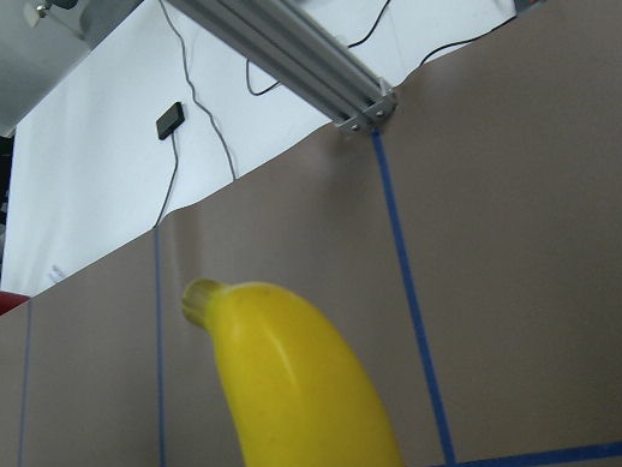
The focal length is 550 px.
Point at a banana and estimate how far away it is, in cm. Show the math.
Position in the image: (320, 449)
Opposite edges: (239, 439), (377, 395)
Apparent size = sqrt((377 - 239)^2 + (439 - 395)^2) = 145 px
True size ≈ 3.9 cm
Distance = focal length * true size / apparent size = 550 * 3.9 / 145 = 14.8 cm
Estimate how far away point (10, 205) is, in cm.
152.5
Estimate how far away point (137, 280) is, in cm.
85.6
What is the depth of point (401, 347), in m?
0.54
